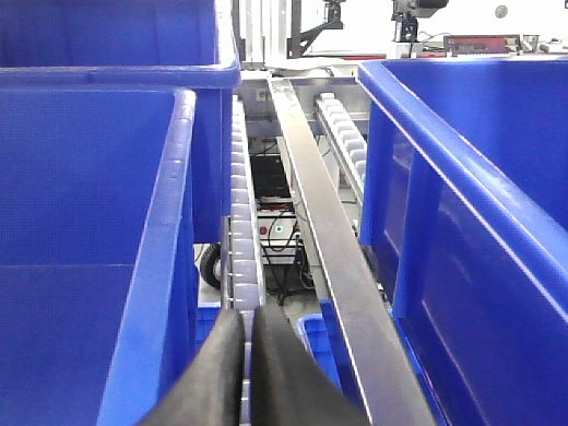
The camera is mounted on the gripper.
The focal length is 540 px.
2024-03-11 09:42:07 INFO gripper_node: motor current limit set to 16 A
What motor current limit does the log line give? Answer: The log line gives a motor current limit of 16 A.
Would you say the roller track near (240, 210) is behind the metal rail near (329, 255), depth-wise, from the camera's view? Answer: Yep
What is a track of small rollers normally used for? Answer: It lets boxes or bins slide along easily.
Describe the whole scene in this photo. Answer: Large blue plastic bins stand to the left and right, with a flat metal rail and rows of white rollers running between them. Dark gripper fingers reach in from the bottom edge. Behind, there is some equipment with cables and a black wheel, against a bright background.
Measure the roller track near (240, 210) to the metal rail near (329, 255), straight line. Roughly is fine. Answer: Just about 19 cm.
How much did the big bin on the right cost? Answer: The photo can't tell me that.
